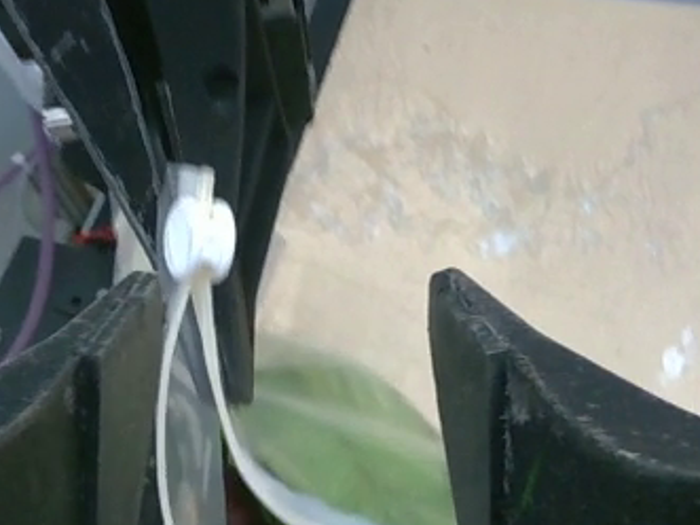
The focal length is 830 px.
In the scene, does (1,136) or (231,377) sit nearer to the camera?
(231,377)

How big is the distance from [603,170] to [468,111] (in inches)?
3.98

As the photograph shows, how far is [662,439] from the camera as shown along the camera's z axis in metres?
0.076

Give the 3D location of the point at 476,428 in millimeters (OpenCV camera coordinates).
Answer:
(16, 21, 107)

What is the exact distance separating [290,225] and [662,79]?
282 millimetres

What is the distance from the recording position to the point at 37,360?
0.099 metres

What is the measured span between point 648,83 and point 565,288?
0.176m

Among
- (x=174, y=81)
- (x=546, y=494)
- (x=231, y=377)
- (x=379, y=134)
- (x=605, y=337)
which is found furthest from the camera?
(x=379, y=134)

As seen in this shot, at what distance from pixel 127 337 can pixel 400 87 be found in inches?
20.22

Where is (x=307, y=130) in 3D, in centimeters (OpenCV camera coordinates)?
(-3.1, -9.5, 59.1)

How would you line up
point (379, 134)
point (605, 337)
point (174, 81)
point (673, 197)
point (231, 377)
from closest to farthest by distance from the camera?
1. point (174, 81)
2. point (231, 377)
3. point (605, 337)
4. point (673, 197)
5. point (379, 134)

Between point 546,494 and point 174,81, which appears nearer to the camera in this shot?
point 546,494

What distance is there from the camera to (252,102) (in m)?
0.216

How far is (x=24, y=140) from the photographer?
59.4 centimetres

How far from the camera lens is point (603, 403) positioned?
0.290ft

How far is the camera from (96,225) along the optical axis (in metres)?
0.551

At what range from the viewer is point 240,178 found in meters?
0.208

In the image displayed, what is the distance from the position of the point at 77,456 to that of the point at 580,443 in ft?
0.168

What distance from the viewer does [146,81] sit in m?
0.179

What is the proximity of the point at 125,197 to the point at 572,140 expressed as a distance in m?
0.435

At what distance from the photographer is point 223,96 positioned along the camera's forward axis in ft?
0.598

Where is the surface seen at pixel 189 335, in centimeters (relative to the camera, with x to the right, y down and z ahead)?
(-3.6, 1.6, 18.5)
